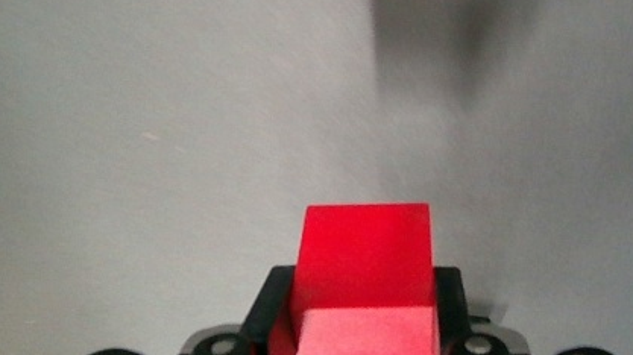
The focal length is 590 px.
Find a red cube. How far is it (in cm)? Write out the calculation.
Location: (365, 319)
Edge pixels: (291, 297), (432, 293)
Apparent span = √((432 − 291)² + (297 − 293)²) = 141 px
Real span ≈ 3.3 cm
Depth = focal length × real span / apparent span = 590 × 3.3 / 141 = 13.8 cm
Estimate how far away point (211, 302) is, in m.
0.300
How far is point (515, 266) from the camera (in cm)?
26.4
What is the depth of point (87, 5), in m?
0.196
